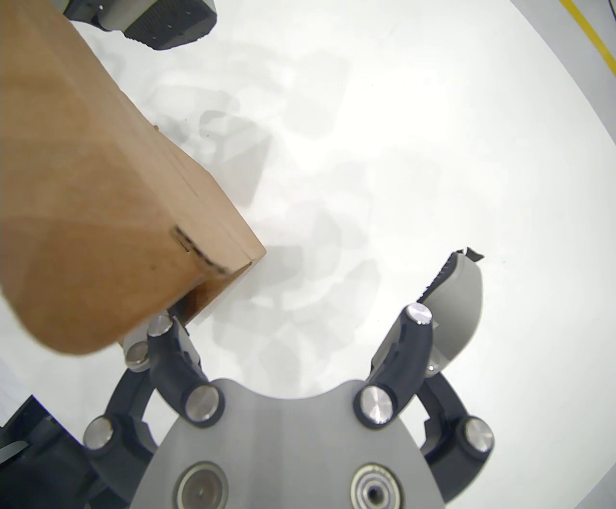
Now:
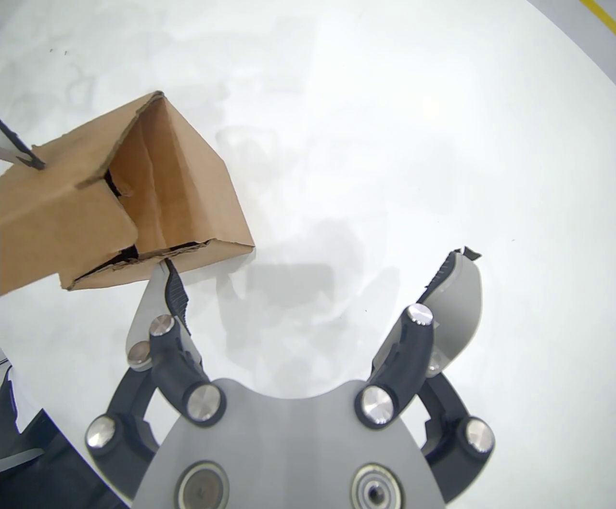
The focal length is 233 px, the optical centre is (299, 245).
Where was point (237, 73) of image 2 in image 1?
[265, 77]
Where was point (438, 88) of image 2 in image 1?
[456, 114]
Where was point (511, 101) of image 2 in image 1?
[517, 133]
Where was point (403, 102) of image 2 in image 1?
[425, 125]
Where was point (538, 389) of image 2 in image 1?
[512, 382]
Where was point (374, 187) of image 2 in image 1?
[394, 206]
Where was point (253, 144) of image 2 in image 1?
[281, 154]
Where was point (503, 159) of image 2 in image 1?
[504, 186]
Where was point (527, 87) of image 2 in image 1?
[532, 121]
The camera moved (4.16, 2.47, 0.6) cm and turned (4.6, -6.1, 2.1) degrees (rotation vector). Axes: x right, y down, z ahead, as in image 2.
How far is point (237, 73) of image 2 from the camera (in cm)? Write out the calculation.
Match in image 1: (265, 77)
Lens distortion: small
Without the rotation = (265, 77) rotated by (-4.6, 6.1, -2.1) degrees = (286, 106)
Shift in x = 286 - 237 = 49 px
Pixels from centre = 286 - 299 = -13 px
Depth = (focal length * move right - pixels from centre * move ahead) / shift = (233 * 4.16 - (-13) * 0.6) / 49 = (969.28 - (-7.8)) / 49 = 977.08 / 49 = 19.9 cm
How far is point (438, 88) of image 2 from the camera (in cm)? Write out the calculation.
Match in image 1: (456, 114)
Lens distortion: too large to triangulate
Depth by eye ~ 18.5 cm
